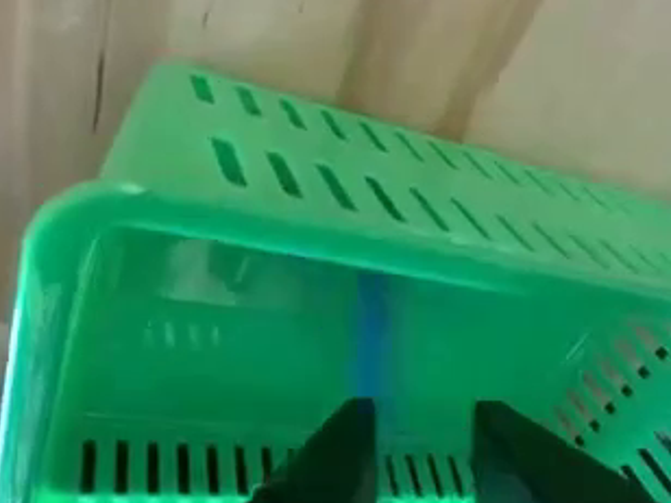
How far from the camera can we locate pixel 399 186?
0.342 feet

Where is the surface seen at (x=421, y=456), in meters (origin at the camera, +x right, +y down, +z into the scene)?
(0.024, 0.057, 0.192)

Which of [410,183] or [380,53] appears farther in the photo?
[380,53]

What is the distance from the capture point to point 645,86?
0.149 metres

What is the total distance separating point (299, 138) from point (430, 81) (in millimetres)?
41

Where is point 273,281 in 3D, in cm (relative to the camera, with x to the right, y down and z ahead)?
(-1.3, 0.7, 15.1)

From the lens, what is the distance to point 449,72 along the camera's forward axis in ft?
0.448

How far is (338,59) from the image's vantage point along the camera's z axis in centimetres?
13.0

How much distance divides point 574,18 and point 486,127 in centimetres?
2.6

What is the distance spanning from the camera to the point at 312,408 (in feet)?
0.577

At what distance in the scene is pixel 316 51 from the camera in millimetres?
127

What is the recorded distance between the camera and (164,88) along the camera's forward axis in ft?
0.357

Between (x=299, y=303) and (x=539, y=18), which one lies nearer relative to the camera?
(x=539, y=18)

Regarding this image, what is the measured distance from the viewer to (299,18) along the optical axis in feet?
0.404

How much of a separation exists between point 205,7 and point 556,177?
0.260 ft

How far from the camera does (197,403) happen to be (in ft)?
0.540

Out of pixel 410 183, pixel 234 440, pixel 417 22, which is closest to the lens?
pixel 410 183

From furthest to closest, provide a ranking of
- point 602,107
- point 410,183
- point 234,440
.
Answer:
point 234,440
point 602,107
point 410,183

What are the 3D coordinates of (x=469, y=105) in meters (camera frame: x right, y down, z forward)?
(0.027, -0.029, 0.142)

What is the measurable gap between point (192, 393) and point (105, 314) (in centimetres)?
3.0

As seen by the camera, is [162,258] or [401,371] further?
[401,371]

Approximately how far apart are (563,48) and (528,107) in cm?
1.3
